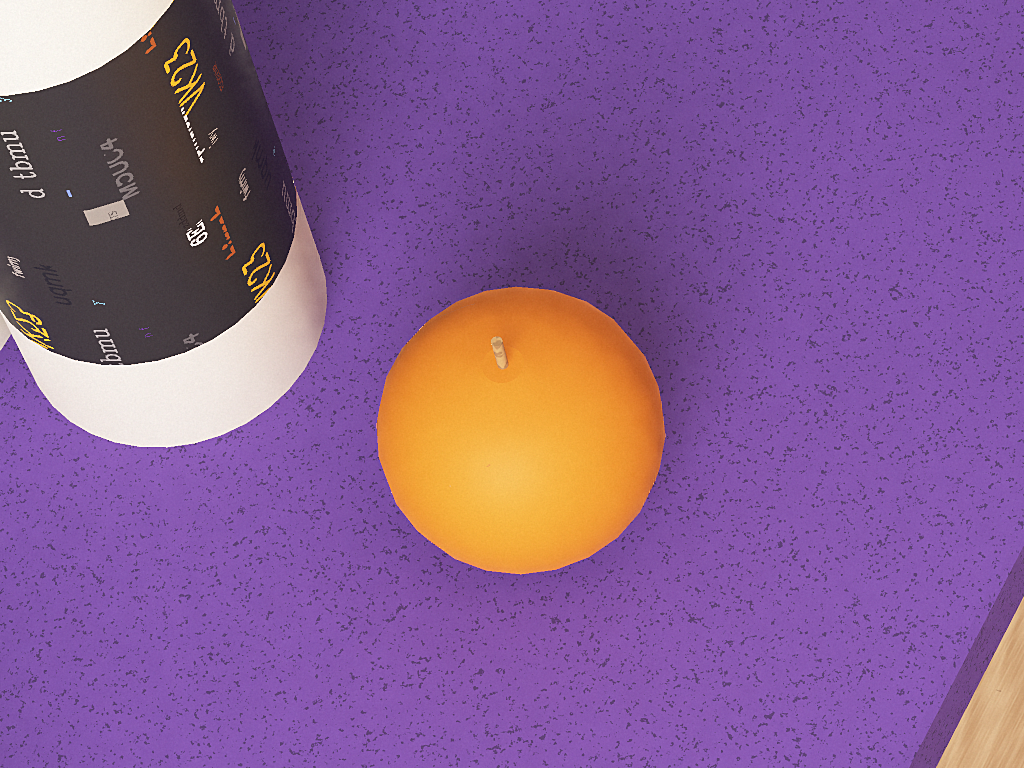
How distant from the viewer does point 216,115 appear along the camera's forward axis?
743 millimetres

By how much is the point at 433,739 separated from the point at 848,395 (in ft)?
0.419

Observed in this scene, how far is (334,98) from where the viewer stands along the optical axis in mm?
873

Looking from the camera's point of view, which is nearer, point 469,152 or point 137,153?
point 137,153

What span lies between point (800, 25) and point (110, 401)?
0.199 meters

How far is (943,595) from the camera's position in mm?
783

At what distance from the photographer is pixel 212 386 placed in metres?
0.810

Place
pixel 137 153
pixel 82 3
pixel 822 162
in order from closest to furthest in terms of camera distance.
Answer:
1. pixel 82 3
2. pixel 137 153
3. pixel 822 162

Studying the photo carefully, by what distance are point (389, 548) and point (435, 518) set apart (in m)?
0.044

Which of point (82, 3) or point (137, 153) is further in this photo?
point (137, 153)

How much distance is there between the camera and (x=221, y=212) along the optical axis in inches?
30.07

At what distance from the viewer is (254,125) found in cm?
76.5

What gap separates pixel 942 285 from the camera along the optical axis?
823 millimetres

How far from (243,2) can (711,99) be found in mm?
127

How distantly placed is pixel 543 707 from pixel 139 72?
0.177m

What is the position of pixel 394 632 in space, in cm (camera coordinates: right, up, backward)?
(-2.7, -5.7, -79.7)

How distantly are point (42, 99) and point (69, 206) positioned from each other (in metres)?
0.040

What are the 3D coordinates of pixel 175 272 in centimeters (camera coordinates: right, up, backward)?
(-7.5, 2.5, -76.8)

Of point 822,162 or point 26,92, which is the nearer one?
point 26,92

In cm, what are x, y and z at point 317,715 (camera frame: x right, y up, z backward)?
(-4.4, -7.6, -78.9)

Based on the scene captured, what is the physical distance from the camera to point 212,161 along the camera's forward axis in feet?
2.460

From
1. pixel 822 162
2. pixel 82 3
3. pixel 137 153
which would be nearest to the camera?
pixel 82 3

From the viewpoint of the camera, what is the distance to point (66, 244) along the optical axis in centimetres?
74.9
